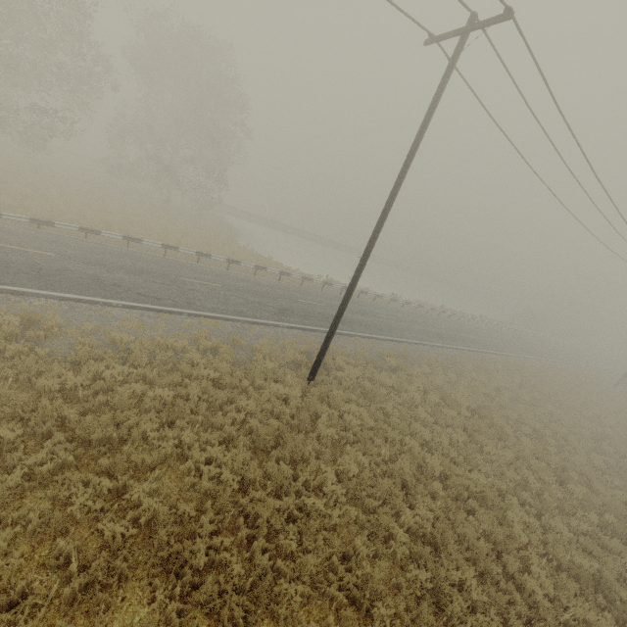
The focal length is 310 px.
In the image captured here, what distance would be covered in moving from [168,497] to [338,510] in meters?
3.71

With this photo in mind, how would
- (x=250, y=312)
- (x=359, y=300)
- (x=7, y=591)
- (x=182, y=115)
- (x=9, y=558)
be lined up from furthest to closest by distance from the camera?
(x=182, y=115), (x=359, y=300), (x=250, y=312), (x=9, y=558), (x=7, y=591)

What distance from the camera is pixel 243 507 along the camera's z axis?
694 centimetres

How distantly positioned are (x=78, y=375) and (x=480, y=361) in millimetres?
23046

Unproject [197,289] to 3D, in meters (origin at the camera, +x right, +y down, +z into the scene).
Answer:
(-5.97, -1.23, 16.11)

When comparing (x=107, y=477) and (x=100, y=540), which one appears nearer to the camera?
(x=100, y=540)

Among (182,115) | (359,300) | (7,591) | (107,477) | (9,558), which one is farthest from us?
(182,115)

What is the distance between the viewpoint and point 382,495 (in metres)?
8.48

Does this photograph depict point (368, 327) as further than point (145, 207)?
No

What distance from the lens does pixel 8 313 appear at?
9.69 m

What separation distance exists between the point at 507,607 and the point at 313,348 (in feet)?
35.2

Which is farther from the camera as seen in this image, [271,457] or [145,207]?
[145,207]

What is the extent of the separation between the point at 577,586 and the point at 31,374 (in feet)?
48.5

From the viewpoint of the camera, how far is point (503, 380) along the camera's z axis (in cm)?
2123

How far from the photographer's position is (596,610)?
299 inches

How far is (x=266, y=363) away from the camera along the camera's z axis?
1206 centimetres

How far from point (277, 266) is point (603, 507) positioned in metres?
24.2

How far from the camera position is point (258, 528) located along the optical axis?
6.46m

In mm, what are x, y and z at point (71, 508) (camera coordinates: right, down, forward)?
(-4130, 3329, 5340)

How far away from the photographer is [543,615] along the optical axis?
6785 mm

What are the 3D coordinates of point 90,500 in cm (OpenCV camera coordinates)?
(-420, 351, 590)
